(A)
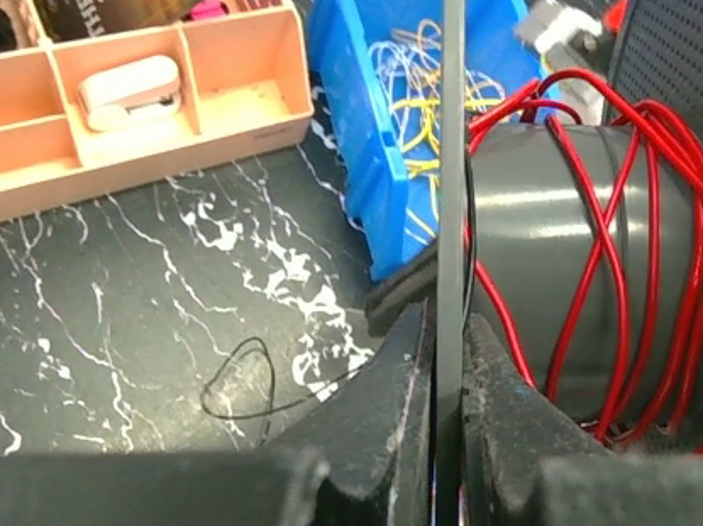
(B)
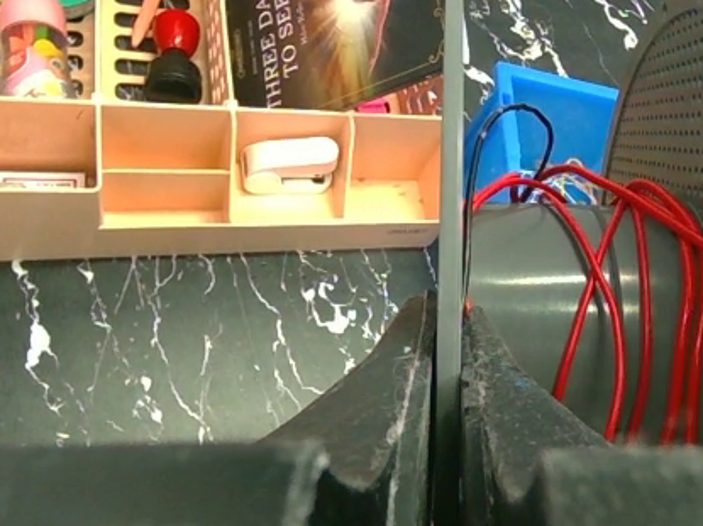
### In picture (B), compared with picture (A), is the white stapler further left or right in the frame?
right

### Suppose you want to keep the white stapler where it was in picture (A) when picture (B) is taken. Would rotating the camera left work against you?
yes

